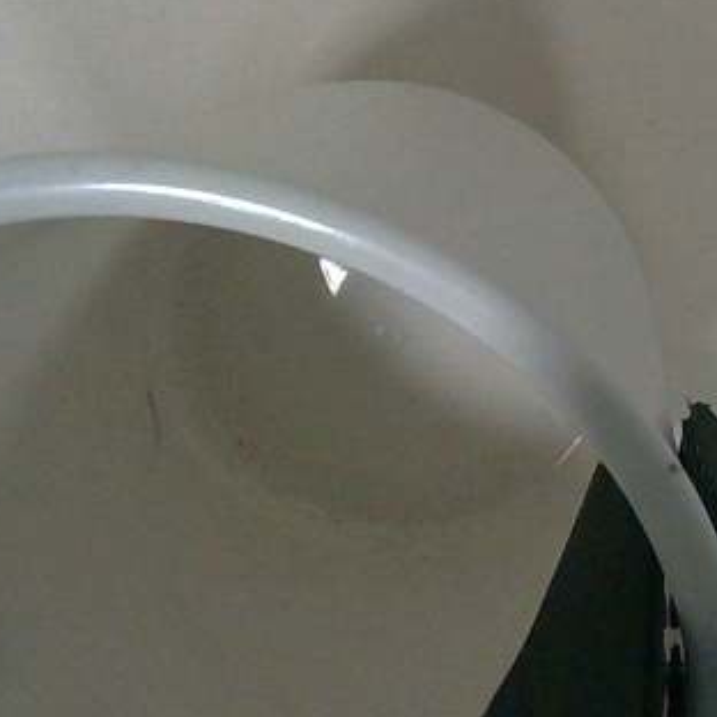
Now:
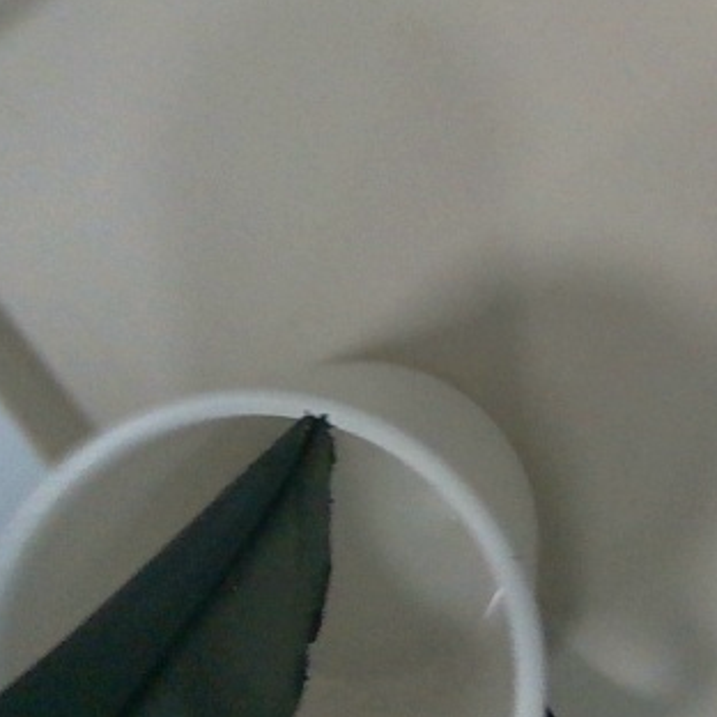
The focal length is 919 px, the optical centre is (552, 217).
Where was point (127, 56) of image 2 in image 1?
out of view
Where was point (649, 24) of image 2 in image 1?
out of view
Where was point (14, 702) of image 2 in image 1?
on the gripper
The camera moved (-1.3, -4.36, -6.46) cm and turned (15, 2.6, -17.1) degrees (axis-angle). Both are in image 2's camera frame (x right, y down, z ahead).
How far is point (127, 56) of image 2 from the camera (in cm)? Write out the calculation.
Match in image 1: out of view, so can't triangulate
Depth by eye ≈ 24.9 cm
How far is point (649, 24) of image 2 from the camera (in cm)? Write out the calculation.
Match in image 1: out of view, so can't triangulate
Depth by eye ≈ 24.6 cm
